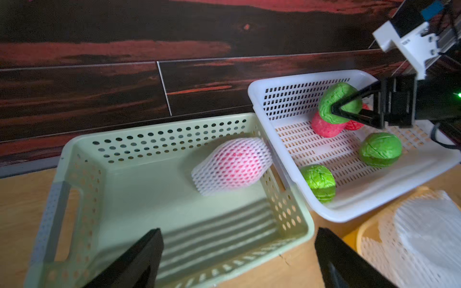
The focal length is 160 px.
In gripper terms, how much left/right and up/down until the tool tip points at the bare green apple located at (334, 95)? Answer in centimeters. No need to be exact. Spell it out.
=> nineteen centimetres to the right, three centimetres up
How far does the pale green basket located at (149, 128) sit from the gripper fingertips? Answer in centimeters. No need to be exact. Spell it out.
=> twenty-two centimetres
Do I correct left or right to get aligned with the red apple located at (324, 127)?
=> right
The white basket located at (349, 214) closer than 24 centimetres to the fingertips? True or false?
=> true
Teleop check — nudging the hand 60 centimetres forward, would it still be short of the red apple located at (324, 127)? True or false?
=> false
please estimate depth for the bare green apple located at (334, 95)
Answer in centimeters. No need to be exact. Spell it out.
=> thirty-one centimetres
